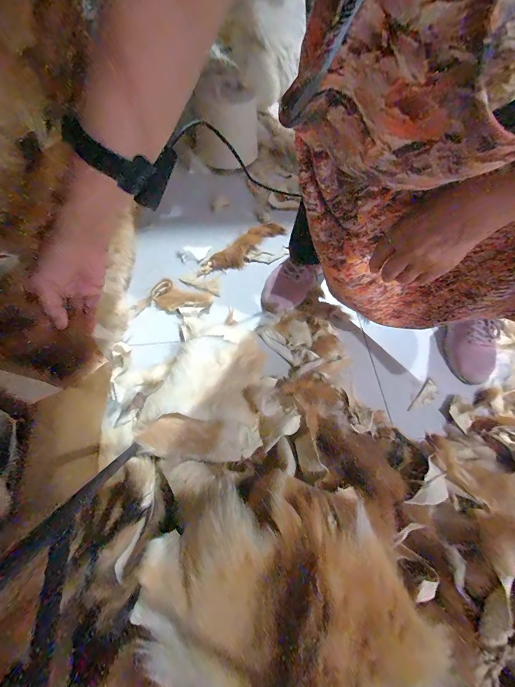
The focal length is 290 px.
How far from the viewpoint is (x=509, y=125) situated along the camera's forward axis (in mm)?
144

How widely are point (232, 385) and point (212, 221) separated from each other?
1.694 ft

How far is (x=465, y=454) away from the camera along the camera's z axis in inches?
19.03

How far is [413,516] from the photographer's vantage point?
45.2 cm

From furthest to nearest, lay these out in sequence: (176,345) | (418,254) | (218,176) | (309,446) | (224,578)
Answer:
(218,176) > (176,345) > (309,446) > (418,254) > (224,578)

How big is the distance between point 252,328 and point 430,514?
43.3cm

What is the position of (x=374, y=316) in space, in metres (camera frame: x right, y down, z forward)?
(0.215, -0.050, 0.537)

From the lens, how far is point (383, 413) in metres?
0.52

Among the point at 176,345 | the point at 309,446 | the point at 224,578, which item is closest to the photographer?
the point at 224,578

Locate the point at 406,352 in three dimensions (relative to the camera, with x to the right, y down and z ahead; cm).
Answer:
(31.9, 1.9, 62.6)

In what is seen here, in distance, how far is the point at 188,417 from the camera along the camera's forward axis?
17.22 inches

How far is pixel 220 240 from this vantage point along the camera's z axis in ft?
2.47

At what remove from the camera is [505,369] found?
0.59 m

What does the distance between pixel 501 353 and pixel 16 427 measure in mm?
834

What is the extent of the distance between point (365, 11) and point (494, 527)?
0.54 meters

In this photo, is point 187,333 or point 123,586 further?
point 187,333

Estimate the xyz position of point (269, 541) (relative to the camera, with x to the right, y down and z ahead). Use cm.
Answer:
(1.2, 19.8, 29.2)

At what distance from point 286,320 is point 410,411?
0.30 metres

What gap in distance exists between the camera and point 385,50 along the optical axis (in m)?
0.16

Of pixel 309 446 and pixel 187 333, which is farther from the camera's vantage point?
pixel 187 333

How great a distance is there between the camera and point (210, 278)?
2.244 ft

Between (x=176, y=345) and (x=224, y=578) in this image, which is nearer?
(x=224, y=578)

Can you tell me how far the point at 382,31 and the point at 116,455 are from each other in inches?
18.13
